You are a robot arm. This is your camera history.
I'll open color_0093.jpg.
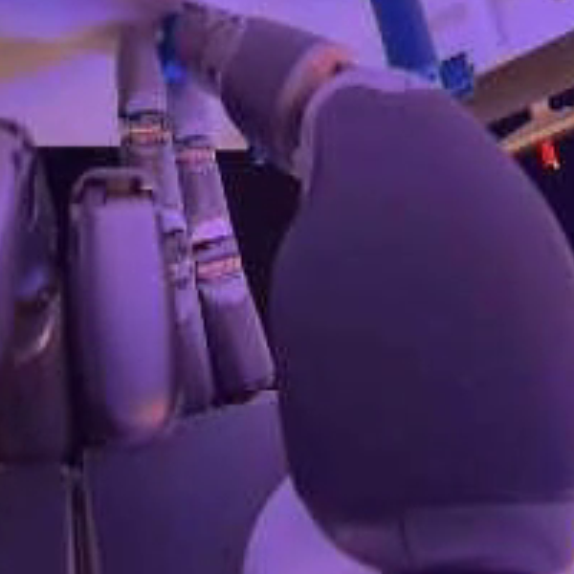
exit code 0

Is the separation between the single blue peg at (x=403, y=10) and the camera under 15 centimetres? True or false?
true

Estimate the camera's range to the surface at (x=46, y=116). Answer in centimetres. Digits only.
14.8

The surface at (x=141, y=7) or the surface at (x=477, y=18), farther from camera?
surface at (x=477, y=18)

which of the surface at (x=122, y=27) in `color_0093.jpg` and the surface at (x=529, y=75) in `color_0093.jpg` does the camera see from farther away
surface at (x=529, y=75) in `color_0093.jpg`

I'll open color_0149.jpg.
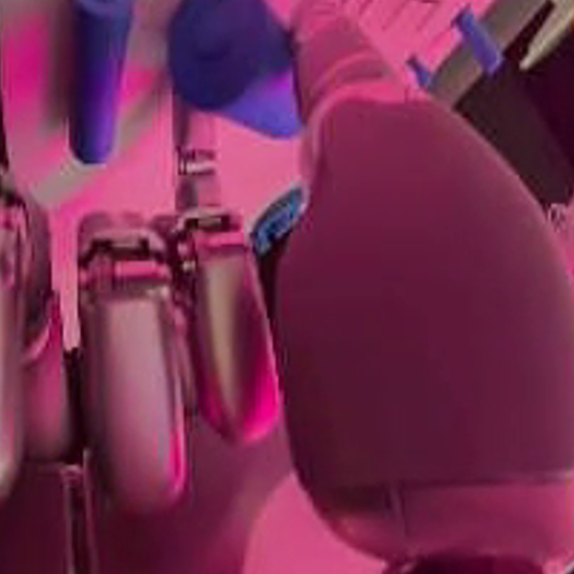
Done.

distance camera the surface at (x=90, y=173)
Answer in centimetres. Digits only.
13.4

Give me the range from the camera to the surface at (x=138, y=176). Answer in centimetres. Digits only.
15.8

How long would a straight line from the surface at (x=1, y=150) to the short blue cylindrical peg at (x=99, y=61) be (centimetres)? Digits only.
5.2

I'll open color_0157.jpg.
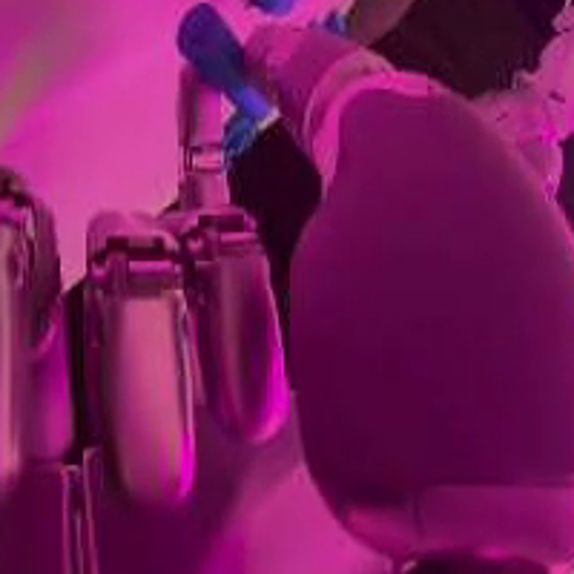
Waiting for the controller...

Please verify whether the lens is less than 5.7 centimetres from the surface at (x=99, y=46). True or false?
false

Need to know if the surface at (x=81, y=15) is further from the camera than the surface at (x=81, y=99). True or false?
false

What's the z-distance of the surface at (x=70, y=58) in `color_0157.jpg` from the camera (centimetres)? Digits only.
12.7

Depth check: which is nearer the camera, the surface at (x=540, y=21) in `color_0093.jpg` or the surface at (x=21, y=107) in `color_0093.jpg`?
surface at (x=21, y=107) in `color_0093.jpg`

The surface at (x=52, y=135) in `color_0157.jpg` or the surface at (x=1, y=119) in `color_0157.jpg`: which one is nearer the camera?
surface at (x=1, y=119) in `color_0157.jpg`

